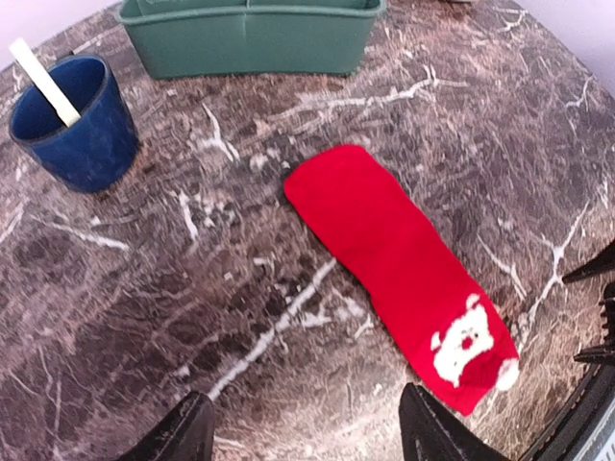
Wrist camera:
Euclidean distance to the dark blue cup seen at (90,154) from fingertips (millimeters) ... 215
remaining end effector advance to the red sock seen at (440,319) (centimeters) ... 11
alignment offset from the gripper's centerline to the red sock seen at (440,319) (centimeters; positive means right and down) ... (10, 6)
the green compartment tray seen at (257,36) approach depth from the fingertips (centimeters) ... 23
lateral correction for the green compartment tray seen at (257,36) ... left
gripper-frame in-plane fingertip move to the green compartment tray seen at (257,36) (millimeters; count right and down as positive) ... (-38, -136)
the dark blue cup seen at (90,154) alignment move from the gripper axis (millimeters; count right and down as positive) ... (-151, -54)
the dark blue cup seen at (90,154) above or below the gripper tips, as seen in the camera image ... above
